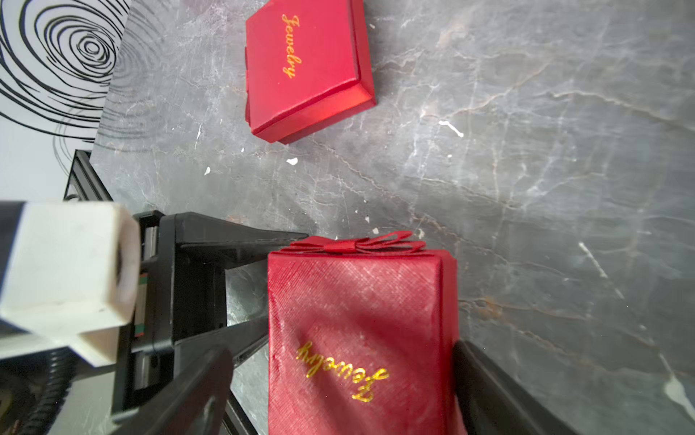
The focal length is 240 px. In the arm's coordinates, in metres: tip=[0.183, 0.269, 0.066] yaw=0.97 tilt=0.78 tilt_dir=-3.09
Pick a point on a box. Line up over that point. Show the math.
Box: pixel (356, 309)
Where the gripper would land: (343, 354)
Gap right in the picture ≈ 0.006 m
Gap up in the picture ≈ 0.018 m
Picture right, in the arm's axes = (cos(yaw), sin(yaw)) = (cos(0.97), sin(0.97)) = (0.565, 0.825)
Picture up, in the arm's axes = (-sin(yaw), cos(yaw)) = (-0.825, 0.565)
Move = gap right * picture right + gap up * picture up = 0.006 * (0.565, 0.825) + 0.018 * (-0.825, 0.565) = (-0.011, 0.015) m
New position = tip + move = (0.183, 0.269) + (-0.011, 0.015) = (0.172, 0.284) m
Distance to move = sqrt((-0.011)^2 + 0.015^2) = 0.019 m
Lined up to begin with (within 0.02 m)? 0.019 < 0.02, so yes
